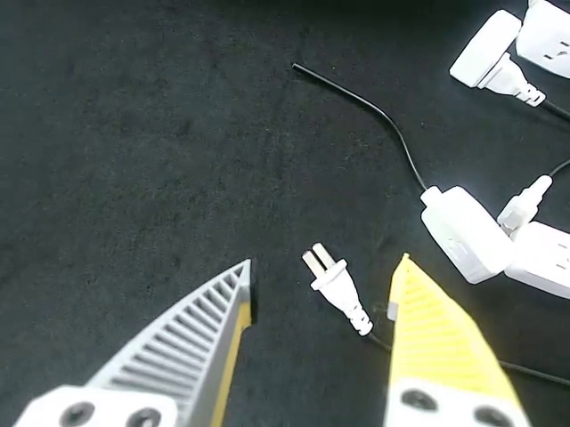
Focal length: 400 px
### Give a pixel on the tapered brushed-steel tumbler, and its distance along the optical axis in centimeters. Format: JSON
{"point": null, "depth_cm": null}

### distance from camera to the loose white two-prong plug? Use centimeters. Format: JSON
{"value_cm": 21.8}

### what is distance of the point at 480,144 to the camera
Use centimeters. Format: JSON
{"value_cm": 26.3}

